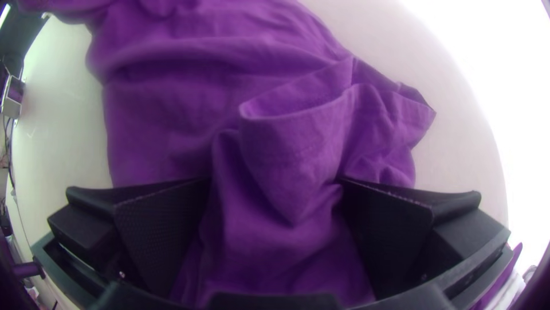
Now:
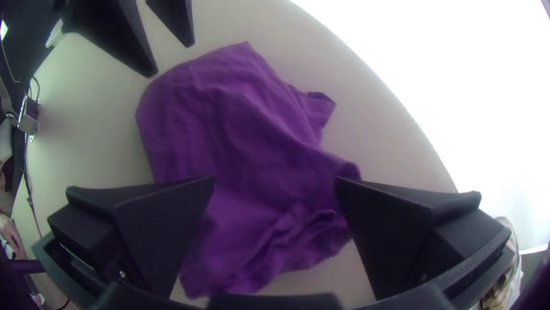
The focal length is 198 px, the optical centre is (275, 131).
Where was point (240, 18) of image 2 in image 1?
out of view
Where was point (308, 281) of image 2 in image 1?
out of view
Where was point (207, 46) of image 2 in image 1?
out of view
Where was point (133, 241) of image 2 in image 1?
on the gripper
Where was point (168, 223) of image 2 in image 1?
on the gripper
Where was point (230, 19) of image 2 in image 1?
out of view
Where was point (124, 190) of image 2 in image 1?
on the gripper
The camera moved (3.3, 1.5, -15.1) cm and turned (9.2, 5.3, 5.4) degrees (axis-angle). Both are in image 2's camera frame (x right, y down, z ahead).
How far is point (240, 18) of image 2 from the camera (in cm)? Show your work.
Same point in image 1: out of view, so can't triangulate
Estimated depth ≈ 30.8 cm
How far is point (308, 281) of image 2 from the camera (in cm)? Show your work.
Same point in image 1: out of view, so can't triangulate
Estimated depth ≈ 19.1 cm
